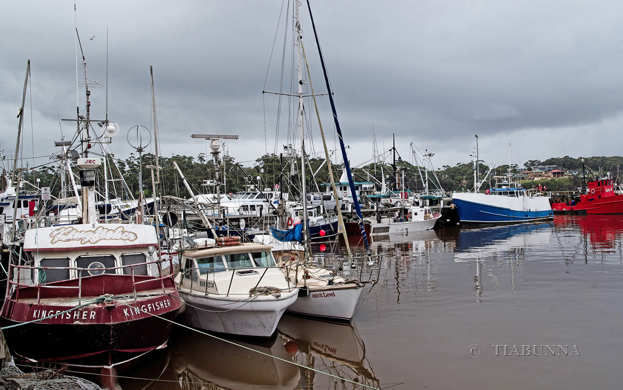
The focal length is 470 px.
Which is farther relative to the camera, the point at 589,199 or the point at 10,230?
the point at 589,199

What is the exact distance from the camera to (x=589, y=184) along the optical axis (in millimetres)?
73938

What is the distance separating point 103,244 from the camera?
12.3 meters

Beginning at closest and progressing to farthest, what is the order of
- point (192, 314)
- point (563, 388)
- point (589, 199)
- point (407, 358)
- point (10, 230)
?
1. point (563, 388)
2. point (407, 358)
3. point (192, 314)
4. point (10, 230)
5. point (589, 199)

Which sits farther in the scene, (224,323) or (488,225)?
(488,225)

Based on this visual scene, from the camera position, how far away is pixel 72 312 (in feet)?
33.0

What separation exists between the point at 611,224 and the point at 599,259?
96.7 feet

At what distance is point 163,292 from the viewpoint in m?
11.8

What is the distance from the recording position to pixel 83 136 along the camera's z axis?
14312 millimetres

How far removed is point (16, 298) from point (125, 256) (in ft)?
8.62

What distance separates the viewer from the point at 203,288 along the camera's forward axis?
1380 centimetres

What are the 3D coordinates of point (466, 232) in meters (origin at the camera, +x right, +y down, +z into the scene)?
(16.51, 3.99, 49.69)

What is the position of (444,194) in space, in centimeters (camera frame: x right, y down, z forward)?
(1929, -4, 6762)

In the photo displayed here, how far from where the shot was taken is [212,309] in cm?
1312

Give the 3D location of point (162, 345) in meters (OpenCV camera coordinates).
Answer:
(-3.72, 3.76, 11.65)

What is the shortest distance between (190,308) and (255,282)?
7.40 feet

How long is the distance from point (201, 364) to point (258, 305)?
212 centimetres

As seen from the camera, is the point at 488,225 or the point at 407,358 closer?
the point at 407,358

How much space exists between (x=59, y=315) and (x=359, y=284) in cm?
802

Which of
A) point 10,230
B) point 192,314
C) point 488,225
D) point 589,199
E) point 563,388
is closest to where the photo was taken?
point 563,388

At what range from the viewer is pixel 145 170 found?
72750mm

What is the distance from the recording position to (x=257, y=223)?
42062 mm

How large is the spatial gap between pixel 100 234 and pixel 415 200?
46.2 metres
